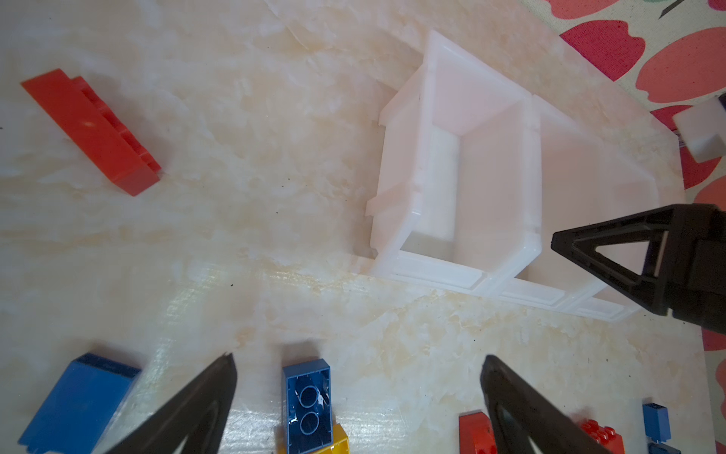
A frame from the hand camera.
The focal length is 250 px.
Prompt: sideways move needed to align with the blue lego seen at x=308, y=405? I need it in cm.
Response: 3.4 centimeters left

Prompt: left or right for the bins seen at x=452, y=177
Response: Right

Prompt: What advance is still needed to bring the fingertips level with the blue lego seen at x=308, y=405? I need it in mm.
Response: 45 millimeters

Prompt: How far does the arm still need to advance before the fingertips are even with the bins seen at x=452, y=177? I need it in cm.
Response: 21.7 centimeters

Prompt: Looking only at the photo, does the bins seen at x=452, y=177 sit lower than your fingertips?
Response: No

